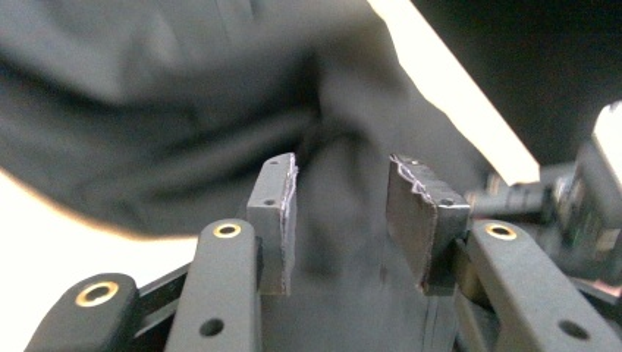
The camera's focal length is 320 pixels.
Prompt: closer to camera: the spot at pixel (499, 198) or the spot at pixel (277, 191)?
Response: The spot at pixel (277, 191).

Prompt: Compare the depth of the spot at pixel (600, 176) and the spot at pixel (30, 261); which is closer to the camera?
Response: The spot at pixel (30, 261).

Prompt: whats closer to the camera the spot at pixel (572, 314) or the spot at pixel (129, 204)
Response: The spot at pixel (572, 314).

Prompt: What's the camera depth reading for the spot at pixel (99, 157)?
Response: 14.8 centimetres.

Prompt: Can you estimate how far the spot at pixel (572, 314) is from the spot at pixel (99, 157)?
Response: 17.4 centimetres.

